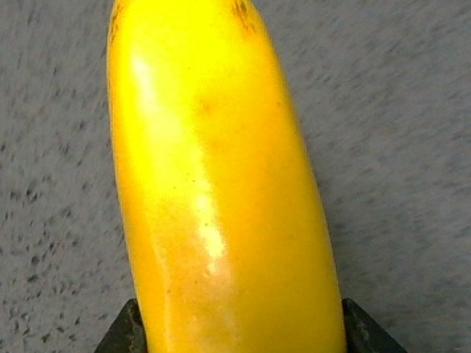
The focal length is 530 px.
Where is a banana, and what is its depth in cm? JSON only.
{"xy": [226, 252], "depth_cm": 7.7}
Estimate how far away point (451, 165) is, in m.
0.17
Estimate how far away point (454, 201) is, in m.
0.17
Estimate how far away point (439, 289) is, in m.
0.16
